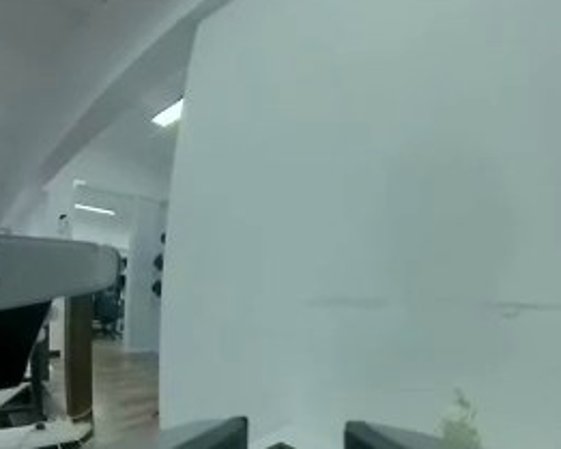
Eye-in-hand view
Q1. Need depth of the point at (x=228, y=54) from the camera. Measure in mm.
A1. 1035mm

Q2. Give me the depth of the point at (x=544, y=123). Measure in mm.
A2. 436mm

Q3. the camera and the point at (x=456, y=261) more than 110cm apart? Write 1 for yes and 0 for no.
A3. 0

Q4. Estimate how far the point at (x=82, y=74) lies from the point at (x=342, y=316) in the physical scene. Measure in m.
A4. 2.647m

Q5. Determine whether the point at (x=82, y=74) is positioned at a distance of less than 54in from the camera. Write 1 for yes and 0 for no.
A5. 0

